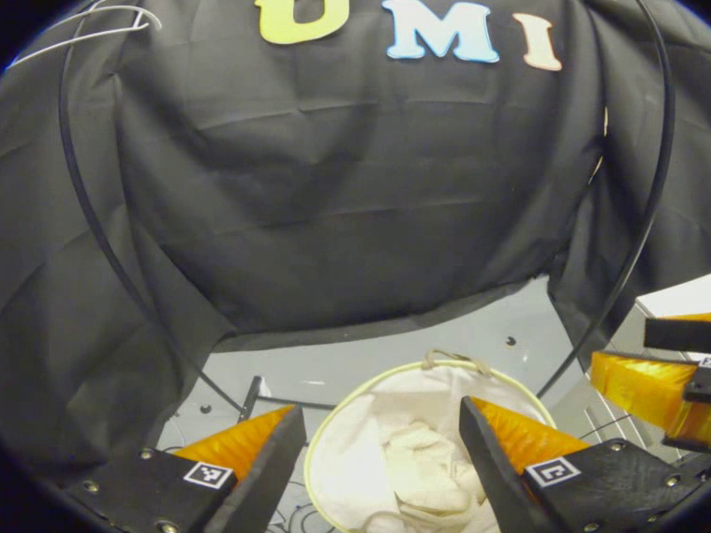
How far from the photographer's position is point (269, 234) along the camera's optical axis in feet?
3.17

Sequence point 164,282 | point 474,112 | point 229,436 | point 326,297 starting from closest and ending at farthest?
1. point 229,436
2. point 474,112
3. point 164,282
4. point 326,297

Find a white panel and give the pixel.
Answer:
(691,296)

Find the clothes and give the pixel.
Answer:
[426, 475]

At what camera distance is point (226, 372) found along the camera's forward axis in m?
1.18

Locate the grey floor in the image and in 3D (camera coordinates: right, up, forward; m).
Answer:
(378, 362), at (0.091, -0.443, 1.163)

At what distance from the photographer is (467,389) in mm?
495

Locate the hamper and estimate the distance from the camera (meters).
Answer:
[435, 370], 0.524 meters

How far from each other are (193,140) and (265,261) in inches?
21.26

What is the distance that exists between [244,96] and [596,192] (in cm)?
140.3

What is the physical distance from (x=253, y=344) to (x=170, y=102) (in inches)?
45.80

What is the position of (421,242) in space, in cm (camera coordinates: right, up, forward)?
(23.5, 9.9, 105.1)

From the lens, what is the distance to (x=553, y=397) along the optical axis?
2.795 ft

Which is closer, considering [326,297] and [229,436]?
[229,436]

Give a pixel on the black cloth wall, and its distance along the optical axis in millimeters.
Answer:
(341, 183), 879 millimeters

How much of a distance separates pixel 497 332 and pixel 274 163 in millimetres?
1157

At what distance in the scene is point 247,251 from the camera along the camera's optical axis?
1.00 meters

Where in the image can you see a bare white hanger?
[107, 33]

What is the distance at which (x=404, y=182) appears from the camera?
2.938ft

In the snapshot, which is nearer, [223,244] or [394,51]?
[394,51]

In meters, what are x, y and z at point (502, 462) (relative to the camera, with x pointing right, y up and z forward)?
(0.053, -0.084, 0.079)

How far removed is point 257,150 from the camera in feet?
2.59

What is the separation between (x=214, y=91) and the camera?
67.2 centimetres
